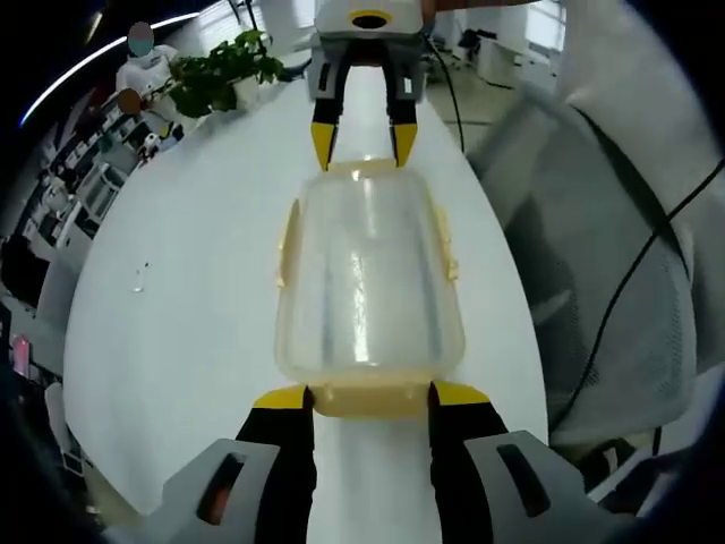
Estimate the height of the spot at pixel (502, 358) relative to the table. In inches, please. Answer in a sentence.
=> Relative to the table, the height of the spot at pixel (502, 358) is 0.0 inches.
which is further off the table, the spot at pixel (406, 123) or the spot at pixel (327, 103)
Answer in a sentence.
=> Of the spot at pixel (406, 123) and the spot at pixel (327, 103), the spot at pixel (327, 103) is higher.
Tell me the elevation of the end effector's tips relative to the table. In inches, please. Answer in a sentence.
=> The tool tip's height over the table is 3.8 inches.
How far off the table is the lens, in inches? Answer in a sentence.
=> The lens's height over the table is 9.1 inches.
